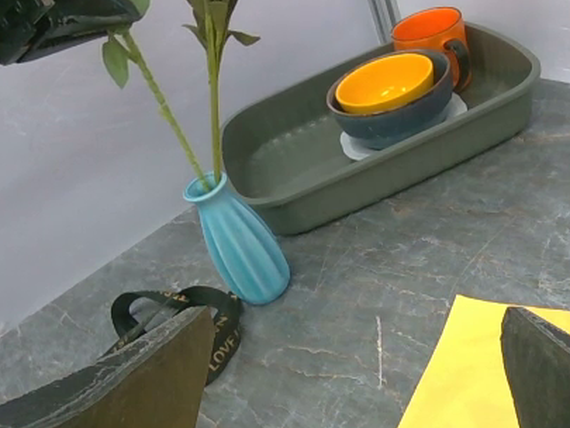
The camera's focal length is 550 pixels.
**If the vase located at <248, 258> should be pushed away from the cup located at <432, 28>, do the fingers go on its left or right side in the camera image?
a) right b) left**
a

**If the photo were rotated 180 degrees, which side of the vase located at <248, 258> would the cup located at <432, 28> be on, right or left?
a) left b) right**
a

